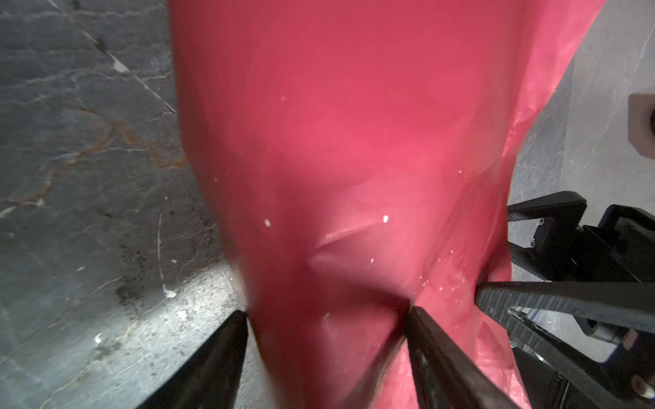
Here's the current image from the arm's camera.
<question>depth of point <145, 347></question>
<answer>10.7 centimeters</answer>
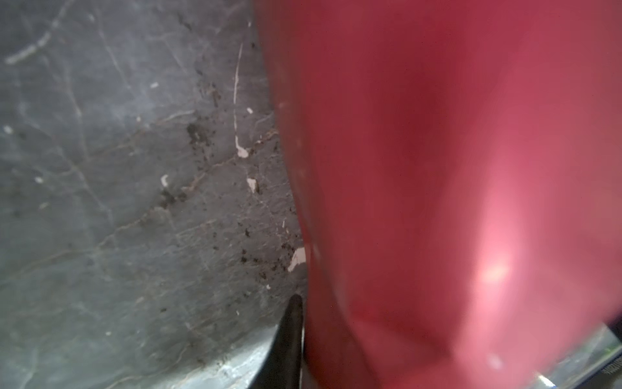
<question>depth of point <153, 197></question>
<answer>7.8 centimeters</answer>
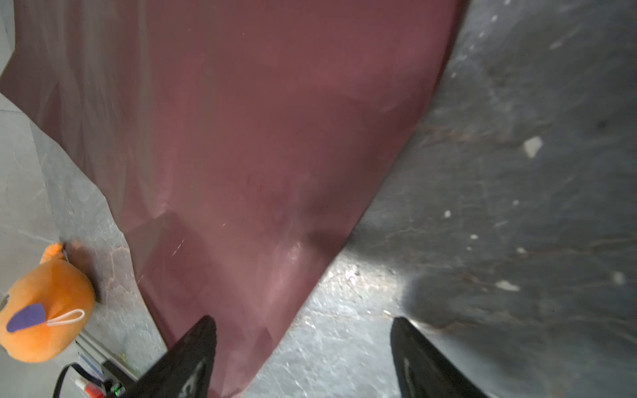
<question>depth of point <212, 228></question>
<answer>16.8 centimeters</answer>
